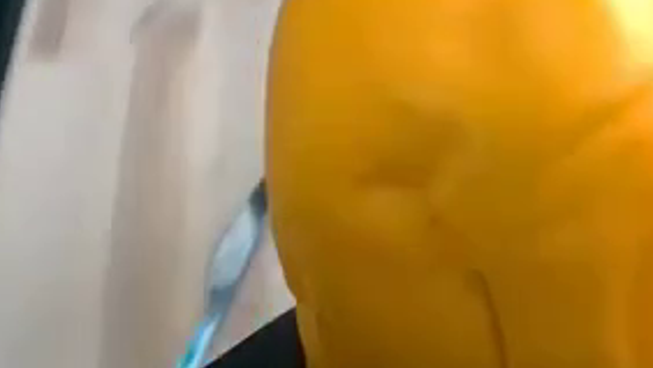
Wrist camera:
### Report the depth value at the spot at column 443, row 45. Reply in plain English.
The z-distance from the camera to the spot at column 443, row 45 is 2.5 inches.

### Can you estimate how far the spot at column 443, row 45 is from the spot at column 160, row 253? Reply in plain English.
From the spot at column 160, row 253 to the spot at column 443, row 45 it is 13.8 inches.

### If I'm looking through this camera, how far away is the spot at column 160, row 253? Reply in plain English.
The spot at column 160, row 253 has a depth from the camera of 15.7 inches.

### depth check: the spot at column 170, row 19 vs the spot at column 172, row 297, which is farther
Reply in plain English.
Of the spot at column 170, row 19 and the spot at column 172, row 297, the one farther from the camera is the spot at column 170, row 19.

### I'm wondering how far the spot at column 172, row 297 is from the spot at column 508, row 96. Reply in plain English.
The estimated distance from the spot at column 172, row 297 to the spot at column 508, row 96 is 13.5 inches.

### Estimate depth: the spot at column 397, row 230. Reply in plain English.
The range from the camera to the spot at column 397, row 230 is 2.7 inches.

### Determine whether the spot at column 103, row 160 is located at a distance greater than 40 inches from the camera.
No.

### Tell me how far it is between the spot at column 397, row 230 and the spot at column 103, row 160. Reply in plain English.
Measured in 3D, the distance from the spot at column 397, row 230 to the spot at column 103, row 160 is 14.8 inches.

